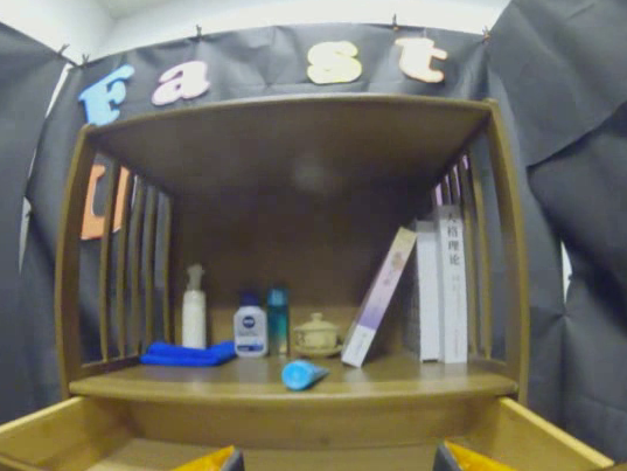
> Is the countertop at [425, 382] or the white spray bottle at [194, 307] the nearer one? Answer in a sentence.
The nearer to the camera, of the countertop at [425, 382] and the white spray bottle at [194, 307], is the countertop.
> Guess how far the wooden drawer at [53, 438] is from the lens. Answer in cm. Answer in a sentence.
The wooden drawer at [53, 438] is at a depth of 26.7 cm.
> What is the depth value of the small lidded pot at [318, 334]? Answer in cm. Answer in a sentence.
The small lidded pot at [318, 334] has a depth from the camera of 60.6 cm.
> in the picture how much farther away the spot at [506, 90] is than the folded blue cloth at [187, 353]
Answer in cm. Answer in a sentence.
The spot at [506, 90] is farther from the camera than the folded blue cloth at [187, 353] by 60.0 cm.
> depth from camera for the spot at [544, 264]
Answer in cm. Answer in a sentence.
In camera coordinates, the spot at [544, 264] has a depth of 96.7 cm.
